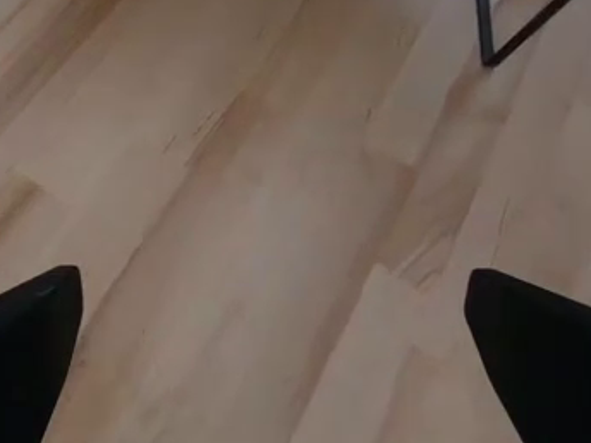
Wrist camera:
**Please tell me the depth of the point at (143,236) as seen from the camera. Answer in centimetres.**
34.4 cm

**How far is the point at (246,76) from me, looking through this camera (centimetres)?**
40.0 cm

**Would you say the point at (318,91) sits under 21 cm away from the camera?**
no

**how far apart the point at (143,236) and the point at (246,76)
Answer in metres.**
0.141 m

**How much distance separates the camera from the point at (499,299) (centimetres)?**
10.2 cm

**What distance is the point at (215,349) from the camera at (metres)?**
0.338 m

